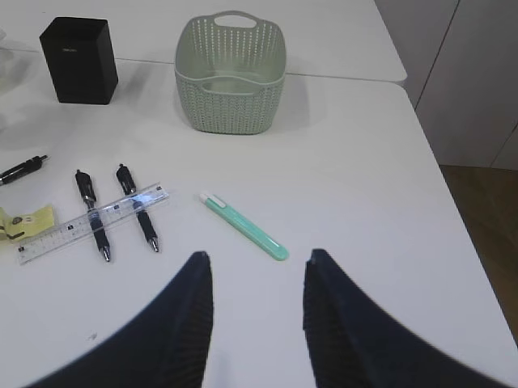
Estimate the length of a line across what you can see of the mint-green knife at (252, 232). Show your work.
Actual size ≈ 12.6 cm
Opposite edges: (202, 194), (286, 258)
Size in the image = √((286 - 202)² + (258 - 194)²) = 106 px
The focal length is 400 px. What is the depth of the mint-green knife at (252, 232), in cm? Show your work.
Depth = focal length × actual size / size in the image = 400 × 12.6 / 106 = 47.5 cm
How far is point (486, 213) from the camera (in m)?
1.499
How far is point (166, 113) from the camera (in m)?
0.605
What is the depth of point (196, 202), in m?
0.478
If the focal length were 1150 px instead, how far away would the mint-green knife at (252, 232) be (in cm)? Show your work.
Depth = focal length × actual size / size in the image = 1150 × 12.6 / 106 = 136.7 cm
